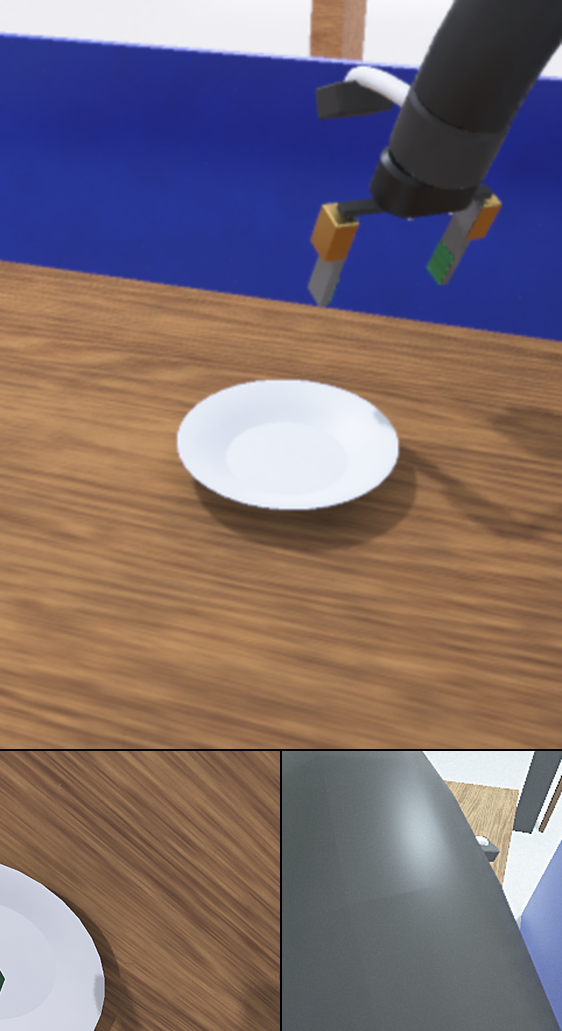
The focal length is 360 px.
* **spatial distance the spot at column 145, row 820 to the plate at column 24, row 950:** 4 inches
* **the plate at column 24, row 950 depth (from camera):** 9 inches
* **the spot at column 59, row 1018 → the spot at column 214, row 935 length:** 5 inches
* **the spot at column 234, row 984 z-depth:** 9 inches
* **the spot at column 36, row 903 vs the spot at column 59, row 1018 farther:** The spot at column 59, row 1018
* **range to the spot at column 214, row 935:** 9 inches
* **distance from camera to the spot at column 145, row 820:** 8 inches
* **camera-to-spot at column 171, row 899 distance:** 9 inches
